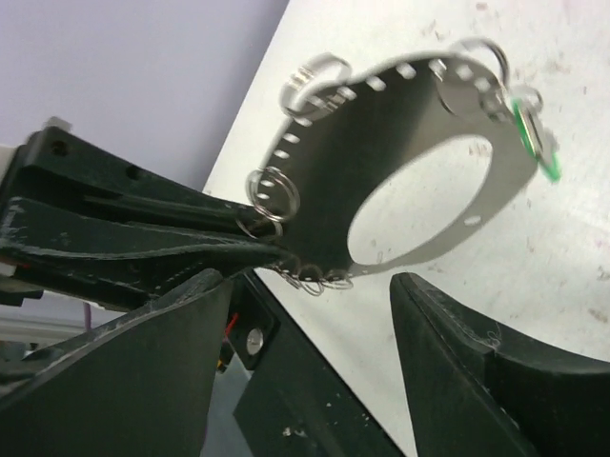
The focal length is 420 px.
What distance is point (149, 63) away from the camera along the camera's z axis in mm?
635

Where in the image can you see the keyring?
[335,161]

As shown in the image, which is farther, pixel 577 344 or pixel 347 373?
pixel 347 373

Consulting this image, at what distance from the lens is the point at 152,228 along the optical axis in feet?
0.633

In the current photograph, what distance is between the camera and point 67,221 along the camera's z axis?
18.1 cm

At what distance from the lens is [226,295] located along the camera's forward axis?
151 mm

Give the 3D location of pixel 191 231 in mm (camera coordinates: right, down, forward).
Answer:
(-54, 2, 200)

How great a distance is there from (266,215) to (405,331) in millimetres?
86

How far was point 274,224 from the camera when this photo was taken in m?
0.194

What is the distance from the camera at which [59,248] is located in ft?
0.577

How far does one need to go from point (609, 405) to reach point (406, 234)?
31.4 centimetres

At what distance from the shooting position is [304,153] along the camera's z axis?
152 mm

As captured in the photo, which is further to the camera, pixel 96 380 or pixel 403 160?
pixel 403 160

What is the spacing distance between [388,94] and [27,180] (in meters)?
0.159

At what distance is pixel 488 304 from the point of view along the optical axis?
0.283 meters

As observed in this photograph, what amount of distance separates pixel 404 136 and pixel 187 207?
109mm

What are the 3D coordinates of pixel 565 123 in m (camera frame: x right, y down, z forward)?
(0.177, -0.072, 0.274)

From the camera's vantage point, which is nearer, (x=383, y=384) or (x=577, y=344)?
(x=577, y=344)
